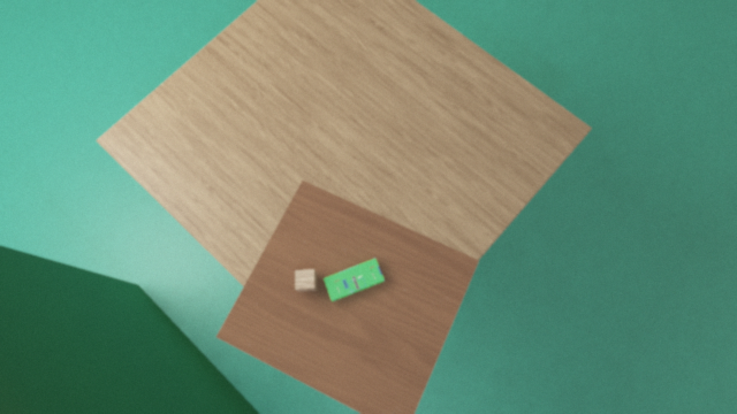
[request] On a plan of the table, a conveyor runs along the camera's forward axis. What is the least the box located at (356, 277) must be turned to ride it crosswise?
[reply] 21°
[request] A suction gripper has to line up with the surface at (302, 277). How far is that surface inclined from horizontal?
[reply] 0°
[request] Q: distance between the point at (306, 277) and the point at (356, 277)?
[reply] 10.5 cm
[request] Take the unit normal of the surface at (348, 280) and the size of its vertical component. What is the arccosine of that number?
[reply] 0°
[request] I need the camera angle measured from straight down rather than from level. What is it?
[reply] 17°
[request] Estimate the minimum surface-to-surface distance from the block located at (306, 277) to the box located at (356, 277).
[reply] 1.7 cm
